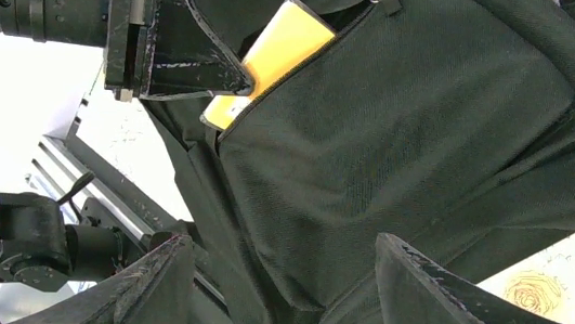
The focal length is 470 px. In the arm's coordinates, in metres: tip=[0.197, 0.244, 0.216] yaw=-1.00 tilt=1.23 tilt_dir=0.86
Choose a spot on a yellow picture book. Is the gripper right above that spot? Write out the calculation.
Yellow picture book: at (296, 34)
Where the gripper would land: (483, 276)
Gap right in the picture ≈ -0.075 m
Gap up in the picture ≈ 0.157 m
Picture right, in the arm's axes = (cos(yaw), sin(yaw)) = (cos(-1.00), sin(-1.00)) = (0.540, -0.841)
Picture up, in the arm's axes = (-sin(yaw), cos(yaw)) = (0.841, 0.540)
Move = gap right × picture right + gap up × picture up = -0.075 × (0.540, -0.841) + 0.157 × (0.841, 0.540) = (0.092, 0.148) m
Target = tip + move = (0.197, 0.244) + (0.092, 0.148) = (0.289, 0.392) m
Distance to move = √(0.092² + 0.148²) = 0.174 m
Lined up (within 0.02 m)? 0.174 ≥ 0.02, so no
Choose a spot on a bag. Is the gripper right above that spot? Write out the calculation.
Bag: at (452, 134)
Where the gripper would land: (483, 276)
Gap right in the picture ≈ 0.012 m (measured in the arm's xy plane; from this camera angle, the point appears left of the landing spot)
Gap up in the picture ≈ 0.076 m
Picture right, in the arm's axes = (cos(yaw), sin(yaw)) = (cos(-1.00), sin(-1.00)) = (0.540, -0.841)
Picture up, in the arm's axes = (-sin(yaw), cos(yaw)) = (0.841, 0.540)
Move = gap right × picture right + gap up × picture up = 0.012 × (0.540, -0.841) + 0.076 × (0.841, 0.540) = (0.070, 0.031) m
Target = tip + move = (0.197, 0.244) + (0.070, 0.031) = (0.267, 0.275) m
Distance to move = √(0.070² + 0.031²) = 0.077 m
Lined up (within 0.02 m)? 0.077 ≥ 0.02, so no
